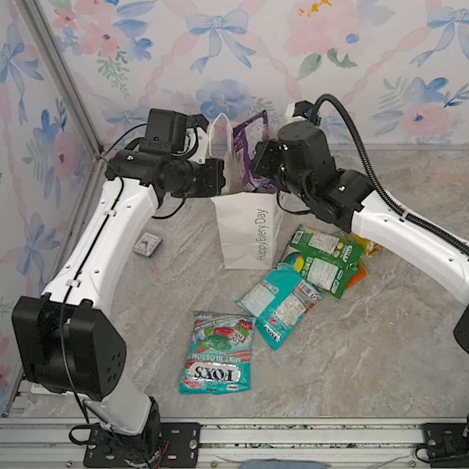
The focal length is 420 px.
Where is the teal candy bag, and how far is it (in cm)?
(283, 301), 89.5 cm
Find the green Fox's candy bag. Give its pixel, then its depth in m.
(329, 260), 0.946 m
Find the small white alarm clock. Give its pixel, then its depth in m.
(149, 243), 0.998 m
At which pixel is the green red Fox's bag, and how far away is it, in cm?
(220, 359), 83.1 cm
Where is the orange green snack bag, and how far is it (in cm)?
(362, 274), 95.3 cm
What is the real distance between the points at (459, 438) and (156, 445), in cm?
53.3
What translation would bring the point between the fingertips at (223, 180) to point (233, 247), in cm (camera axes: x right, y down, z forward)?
1.2, 14.2, 7.2
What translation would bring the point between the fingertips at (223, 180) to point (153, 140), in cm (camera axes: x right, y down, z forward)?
-8.1, -5.6, -20.3
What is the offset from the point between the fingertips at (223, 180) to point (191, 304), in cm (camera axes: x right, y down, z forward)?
-8.2, 27.1, 9.7
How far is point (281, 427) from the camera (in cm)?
78.4
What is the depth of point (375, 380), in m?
0.83
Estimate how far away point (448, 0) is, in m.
0.94
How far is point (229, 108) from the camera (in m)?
1.17
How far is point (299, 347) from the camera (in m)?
0.87
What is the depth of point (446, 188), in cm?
114.1
